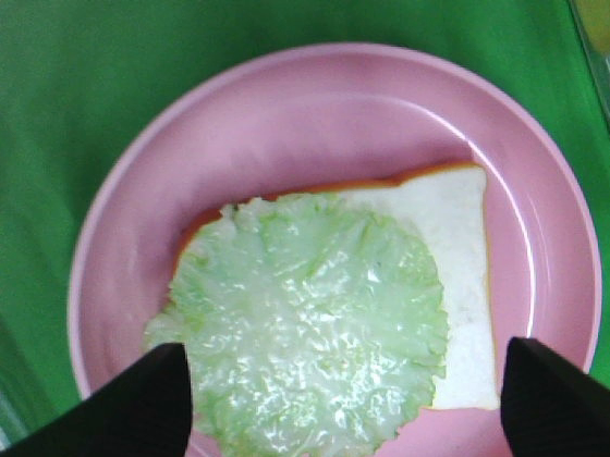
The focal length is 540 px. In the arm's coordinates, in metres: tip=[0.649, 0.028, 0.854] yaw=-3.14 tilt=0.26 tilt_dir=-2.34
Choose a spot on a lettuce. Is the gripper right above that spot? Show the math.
Lettuce: at (310, 336)
Spot straight below the gripper: (300, 280)
Error right in the picture: about 0.005 m
Error up in the picture: about -0.024 m
Picture right, in the arm's axes = (cos(yaw), sin(yaw)) = (cos(-3.14), sin(-3.14)) = (-1.000, -0.002)
Picture up, in the arm's axes = (-sin(yaw), cos(yaw)) = (0.002, -1.000)
Move = error right * picture right + error up * picture up = 0.005 * (-1.000, -0.002) + (-0.024) * (0.002, -1.000) = (-0.005, 0.024) m
Target = tip + move = (0.649, 0.028) + (-0.005, 0.024) = (0.644, 0.052) m
Distance to move = sqrt((-0.005)^2 + 0.024^2) = 0.025 m
Lined up (within 0.02 m)? 0.025 >= 0.02, so no
